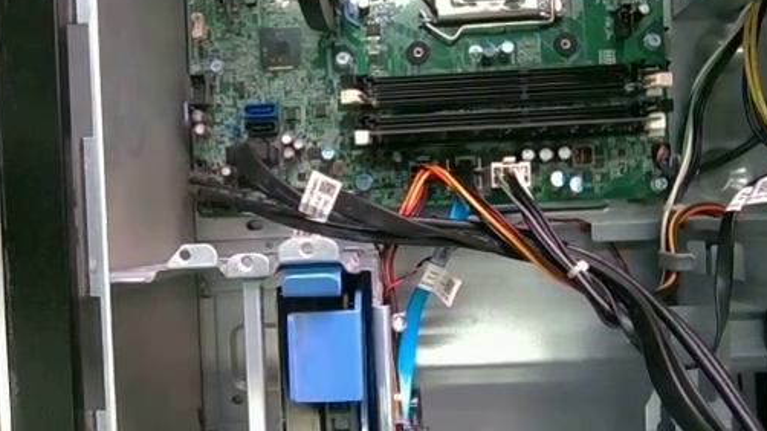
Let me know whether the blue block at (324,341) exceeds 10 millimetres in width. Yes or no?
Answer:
Yes
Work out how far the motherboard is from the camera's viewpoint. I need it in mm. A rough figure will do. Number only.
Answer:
312
